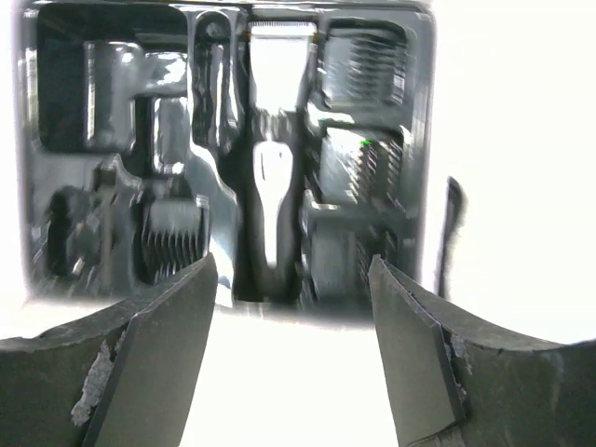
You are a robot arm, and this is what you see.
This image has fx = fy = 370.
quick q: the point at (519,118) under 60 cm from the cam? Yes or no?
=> Yes.
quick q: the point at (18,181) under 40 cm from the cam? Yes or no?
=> Yes.
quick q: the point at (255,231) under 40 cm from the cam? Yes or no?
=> Yes.
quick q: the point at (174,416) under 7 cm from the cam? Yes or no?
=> No.
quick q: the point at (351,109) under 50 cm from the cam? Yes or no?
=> Yes.
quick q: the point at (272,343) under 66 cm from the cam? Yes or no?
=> Yes.
